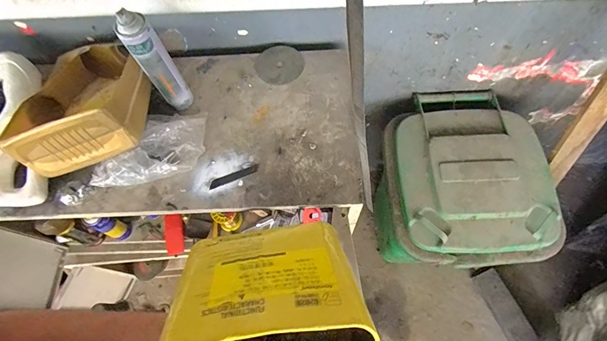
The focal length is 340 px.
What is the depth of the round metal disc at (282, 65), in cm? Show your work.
Endpoints: (253, 65), (304, 65)
Physical size: about 11.1 cm
Size in the image = 304 - 253 = 51 px
Depth = focal length * physical size / size in the image = 340 * 11.1 / 51 = 74.0 cm
